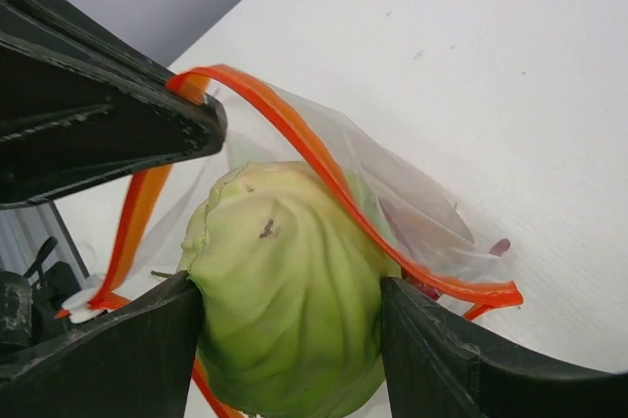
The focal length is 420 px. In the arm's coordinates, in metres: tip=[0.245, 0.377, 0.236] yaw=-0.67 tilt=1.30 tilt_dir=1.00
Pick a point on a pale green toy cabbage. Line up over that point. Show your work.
Pale green toy cabbage: at (291, 301)
Spot straight below the gripper: (289, 283)
Error right in the picture ≈ 0.008 m
Error up in the picture ≈ -0.012 m
Picture right, in the arm's axes = (cos(yaw), sin(yaw)) = (cos(-0.67), sin(-0.67)) = (0.784, -0.621)
Picture up, in the arm's axes = (-sin(yaw), cos(yaw)) = (0.621, 0.784)
Move = error right × picture right + error up × picture up = 0.008 × (0.784, -0.621) + (-0.012) × (0.621, 0.784) = (-0.001, -0.014) m
Target = tip + move = (0.245, 0.377) + (-0.001, -0.014) = (0.244, 0.363) m
Length of the move = √((-0.001)² + (-0.014)²) = 0.014 m
Lined up before moving (within 0.02 m)? 0.014 < 0.02, so yes
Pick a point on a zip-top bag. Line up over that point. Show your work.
Zip-top bag: at (412, 209)
Spot straight below the gripper: (289, 283)
Error right in the picture ≈ 0.036 m
Error up in the picture ≈ 0.125 m
Picture right, in the arm's axes = (cos(yaw), sin(yaw)) = (cos(-0.67), sin(-0.67)) = (0.784, -0.621)
Picture up, in the arm's axes = (-sin(yaw), cos(yaw)) = (0.621, 0.784)
Move = error right × picture right + error up × picture up = 0.036 × (0.784, -0.621) + 0.125 × (0.621, 0.784) = (0.106, 0.076) m
Target = tip + move = (0.245, 0.377) + (0.106, 0.076) = (0.351, 0.453) m
Length of the move = √(0.106² + 0.076²) = 0.130 m
Lined up before moving (within 0.02 m)? 0.130 ≥ 0.02, so no
